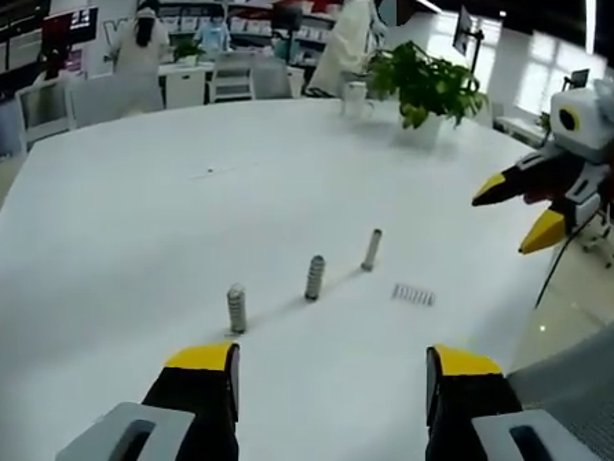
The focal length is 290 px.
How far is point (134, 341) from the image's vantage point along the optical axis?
24.1 cm

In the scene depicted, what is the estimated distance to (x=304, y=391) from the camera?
0.230 metres

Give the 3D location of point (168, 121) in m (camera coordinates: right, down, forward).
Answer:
(-0.462, -0.346, 0.833)

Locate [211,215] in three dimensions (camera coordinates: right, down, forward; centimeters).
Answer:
(-14.8, -2.2, 43.3)

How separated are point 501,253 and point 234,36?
18.768 ft

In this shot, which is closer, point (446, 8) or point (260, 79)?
point (260, 79)

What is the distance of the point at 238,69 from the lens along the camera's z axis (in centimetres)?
260.3

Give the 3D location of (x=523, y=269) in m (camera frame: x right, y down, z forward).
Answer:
(0.365, 0.071, 0.393)

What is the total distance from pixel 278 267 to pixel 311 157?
15.16 inches

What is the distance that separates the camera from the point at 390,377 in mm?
245

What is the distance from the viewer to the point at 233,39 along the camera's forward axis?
4482 mm

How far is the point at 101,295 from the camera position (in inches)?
10.85

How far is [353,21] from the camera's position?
52.79 inches

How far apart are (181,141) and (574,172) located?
800 millimetres

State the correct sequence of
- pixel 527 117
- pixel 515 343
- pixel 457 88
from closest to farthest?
pixel 515 343
pixel 457 88
pixel 527 117

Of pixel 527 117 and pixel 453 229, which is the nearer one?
pixel 453 229

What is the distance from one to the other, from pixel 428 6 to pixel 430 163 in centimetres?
609.5

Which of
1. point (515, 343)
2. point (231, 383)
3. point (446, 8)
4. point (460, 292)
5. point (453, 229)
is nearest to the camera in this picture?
point (231, 383)

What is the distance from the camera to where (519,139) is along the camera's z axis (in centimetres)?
264.4

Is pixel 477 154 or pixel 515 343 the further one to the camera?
pixel 477 154

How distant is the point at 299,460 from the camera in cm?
17.6

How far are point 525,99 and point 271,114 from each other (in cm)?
518.9

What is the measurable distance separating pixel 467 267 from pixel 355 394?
0.271 meters
